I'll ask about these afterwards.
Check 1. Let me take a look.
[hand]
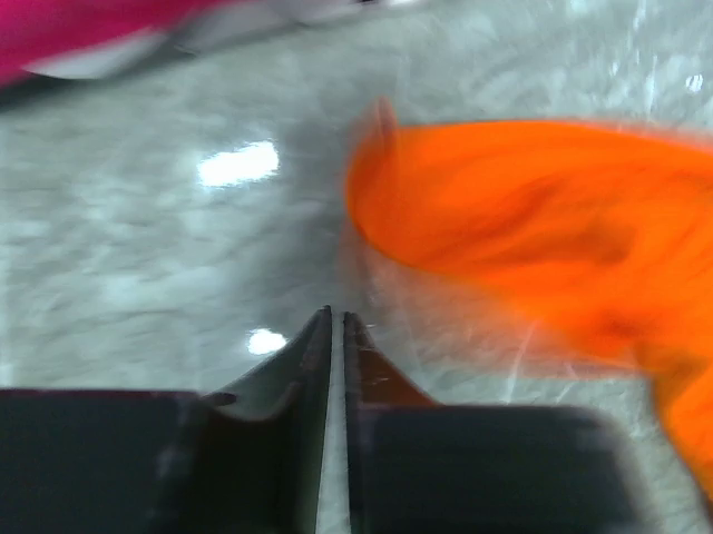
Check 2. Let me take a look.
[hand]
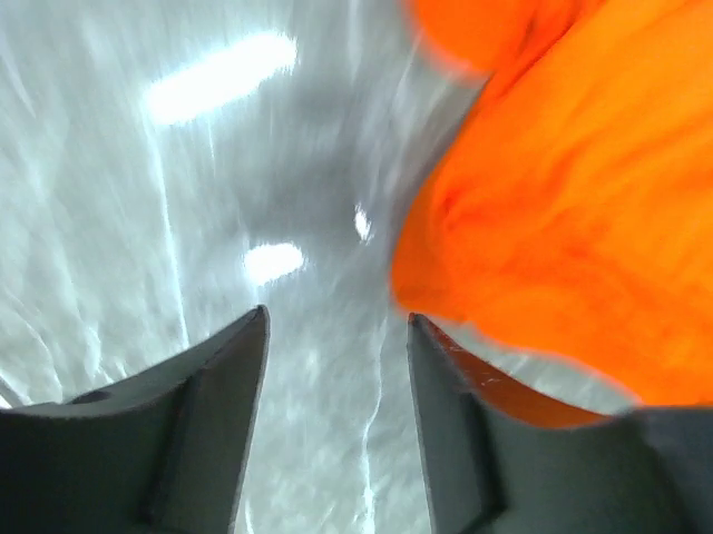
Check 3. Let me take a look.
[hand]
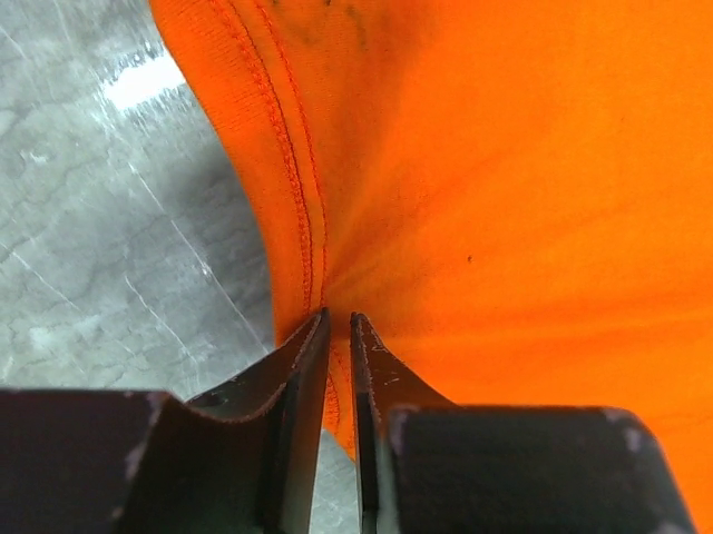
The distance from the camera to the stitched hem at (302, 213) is 13cm.
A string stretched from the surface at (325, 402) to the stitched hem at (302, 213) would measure 8cm.
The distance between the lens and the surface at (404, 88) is 12cm.
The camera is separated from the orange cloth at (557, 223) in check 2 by 21cm.
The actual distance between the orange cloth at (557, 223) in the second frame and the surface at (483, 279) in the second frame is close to 5cm.
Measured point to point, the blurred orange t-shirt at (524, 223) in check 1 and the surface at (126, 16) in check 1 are 15cm apart.
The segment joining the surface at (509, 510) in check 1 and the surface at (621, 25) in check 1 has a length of 20cm.
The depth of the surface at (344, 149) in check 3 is 13cm.
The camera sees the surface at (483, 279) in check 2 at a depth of 21cm.
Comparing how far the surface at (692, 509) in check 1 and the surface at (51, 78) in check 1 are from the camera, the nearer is the surface at (51, 78) in check 1.
